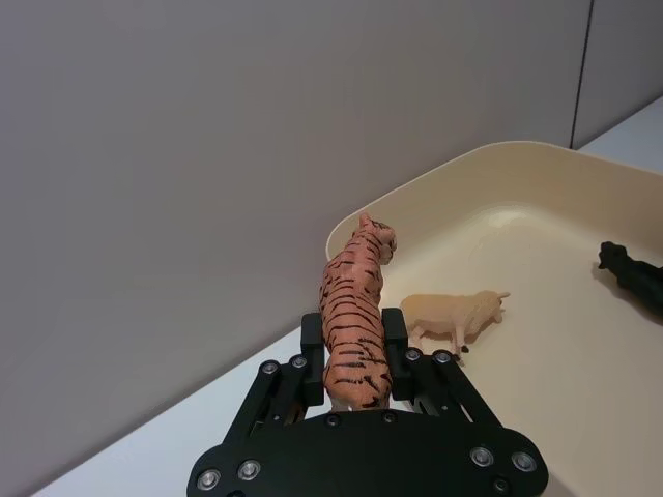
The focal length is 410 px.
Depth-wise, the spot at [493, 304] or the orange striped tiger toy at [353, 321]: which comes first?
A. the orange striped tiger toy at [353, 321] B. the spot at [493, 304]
A.
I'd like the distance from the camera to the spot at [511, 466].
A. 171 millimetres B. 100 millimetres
B.
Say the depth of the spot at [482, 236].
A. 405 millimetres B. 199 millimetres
A.
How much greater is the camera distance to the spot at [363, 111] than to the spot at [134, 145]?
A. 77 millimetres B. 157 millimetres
A.
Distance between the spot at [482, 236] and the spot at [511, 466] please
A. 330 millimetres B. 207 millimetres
A.
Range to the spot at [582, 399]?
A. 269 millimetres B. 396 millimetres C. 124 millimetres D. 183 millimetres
A.
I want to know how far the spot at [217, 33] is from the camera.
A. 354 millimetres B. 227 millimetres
B.
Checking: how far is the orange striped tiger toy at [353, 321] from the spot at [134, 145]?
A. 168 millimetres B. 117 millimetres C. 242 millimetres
A.
